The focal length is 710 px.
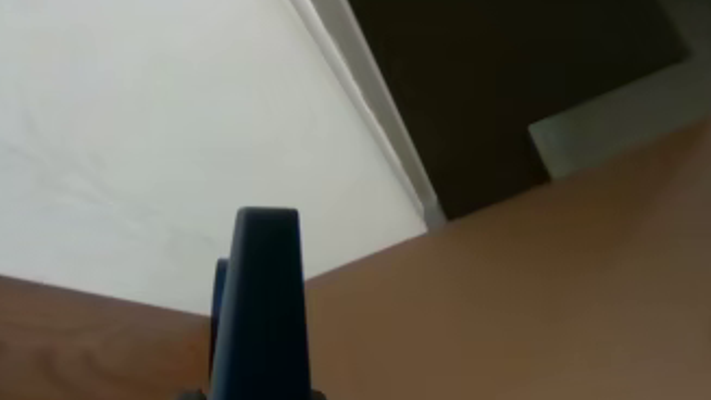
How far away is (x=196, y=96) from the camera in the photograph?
0.45 meters

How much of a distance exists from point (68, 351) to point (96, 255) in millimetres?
106

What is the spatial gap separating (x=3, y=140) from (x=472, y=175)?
29.99 inches

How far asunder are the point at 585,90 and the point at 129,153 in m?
0.78

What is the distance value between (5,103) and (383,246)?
28.41 inches

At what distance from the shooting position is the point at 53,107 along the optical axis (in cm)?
39.5

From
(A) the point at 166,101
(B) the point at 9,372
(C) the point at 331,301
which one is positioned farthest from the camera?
(C) the point at 331,301

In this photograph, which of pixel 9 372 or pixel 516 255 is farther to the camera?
pixel 516 255

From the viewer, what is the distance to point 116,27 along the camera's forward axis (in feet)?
1.15

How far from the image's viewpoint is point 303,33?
0.43m

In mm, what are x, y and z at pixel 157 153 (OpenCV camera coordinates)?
(-145, -34, 501)

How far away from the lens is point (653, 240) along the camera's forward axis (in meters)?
0.96

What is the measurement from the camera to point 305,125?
55.3 centimetres

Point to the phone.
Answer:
[264,372]

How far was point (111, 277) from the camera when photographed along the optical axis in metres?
0.73

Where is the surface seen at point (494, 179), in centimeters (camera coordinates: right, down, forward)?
(19.6, -3.1, 106.0)

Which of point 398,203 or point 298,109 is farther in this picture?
point 398,203

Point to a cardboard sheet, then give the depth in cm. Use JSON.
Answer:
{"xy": [601, 353], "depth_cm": 94.9}

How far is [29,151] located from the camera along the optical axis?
16.93 inches
